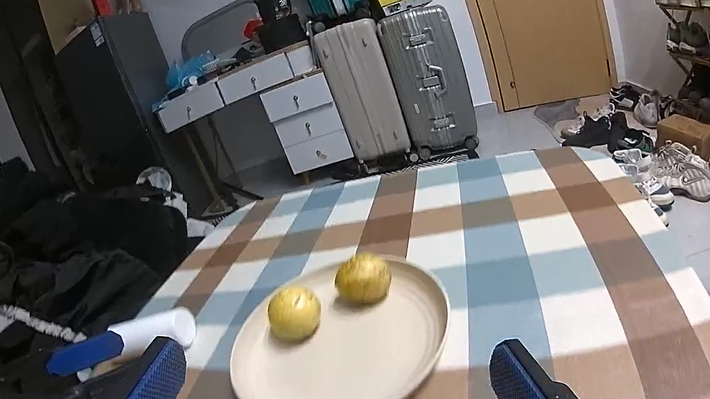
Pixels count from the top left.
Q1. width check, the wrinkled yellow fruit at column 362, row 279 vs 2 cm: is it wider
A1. yes

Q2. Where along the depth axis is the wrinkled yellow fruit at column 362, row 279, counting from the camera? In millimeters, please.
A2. ~331 mm

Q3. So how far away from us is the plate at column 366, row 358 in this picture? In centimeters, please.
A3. ~30.1 cm

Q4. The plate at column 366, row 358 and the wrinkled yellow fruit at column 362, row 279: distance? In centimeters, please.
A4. ~7.0 cm

